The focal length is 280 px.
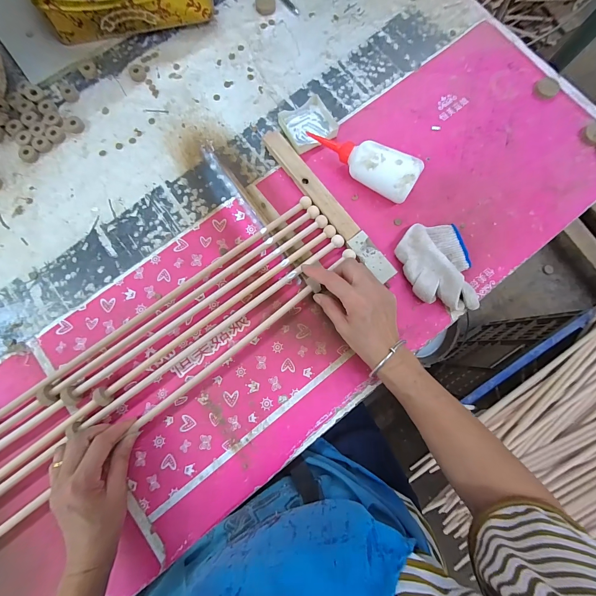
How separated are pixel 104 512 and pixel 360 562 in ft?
0.92

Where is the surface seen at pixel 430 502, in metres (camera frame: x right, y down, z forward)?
(0.276, 0.426, 0.591)

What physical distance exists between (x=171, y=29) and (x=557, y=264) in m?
1.40

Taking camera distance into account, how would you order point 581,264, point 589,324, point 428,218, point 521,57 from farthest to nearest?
point 581,264 > point 589,324 > point 521,57 > point 428,218

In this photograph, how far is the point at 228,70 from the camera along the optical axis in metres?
0.48

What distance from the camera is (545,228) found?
16.98 inches

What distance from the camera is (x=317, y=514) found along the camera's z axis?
270 mm

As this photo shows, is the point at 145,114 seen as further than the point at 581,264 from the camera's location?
No

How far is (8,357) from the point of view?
393 millimetres

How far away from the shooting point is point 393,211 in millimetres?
441

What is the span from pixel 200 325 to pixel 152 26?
50.7 centimetres

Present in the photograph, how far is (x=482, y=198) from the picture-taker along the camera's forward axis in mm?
447

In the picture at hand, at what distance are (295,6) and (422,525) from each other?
0.85 meters

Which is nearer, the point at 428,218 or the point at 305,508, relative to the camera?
the point at 305,508

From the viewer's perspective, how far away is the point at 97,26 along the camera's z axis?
1.469 feet

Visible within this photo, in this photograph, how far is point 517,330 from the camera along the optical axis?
2.714 feet

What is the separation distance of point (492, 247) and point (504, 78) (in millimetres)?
302

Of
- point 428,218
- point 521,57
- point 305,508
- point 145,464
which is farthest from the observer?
point 521,57

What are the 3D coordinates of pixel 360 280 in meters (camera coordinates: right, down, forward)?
(0.077, -0.021, 0.347)

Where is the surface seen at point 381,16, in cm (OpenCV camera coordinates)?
(14.7, -49.6, 49.9)

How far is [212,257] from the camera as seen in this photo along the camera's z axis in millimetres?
426

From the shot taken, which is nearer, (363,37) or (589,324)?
(363,37)

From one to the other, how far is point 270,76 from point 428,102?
27.0cm
